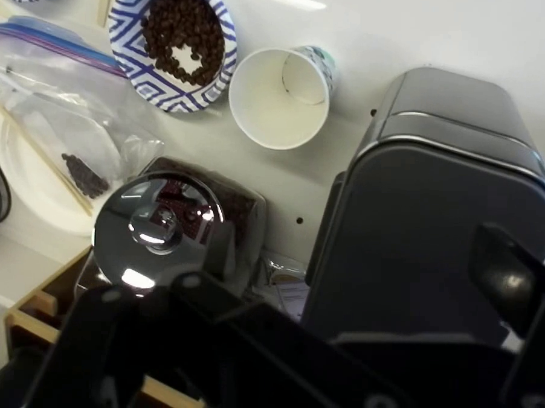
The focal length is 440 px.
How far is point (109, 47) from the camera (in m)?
0.526
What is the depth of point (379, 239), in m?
0.283
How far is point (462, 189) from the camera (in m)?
0.250
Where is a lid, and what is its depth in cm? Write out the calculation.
Location: (159, 215)
Edge pixels: (94, 254), (216, 199)
Span in pixels = √((216 - 94)² + (254 - 199)²) = 134 px
Physical span ≈ 12.6 cm
Distance = focal length × physical span / span in pixels = 440 × 12.6 / 134 = 41.4 cm
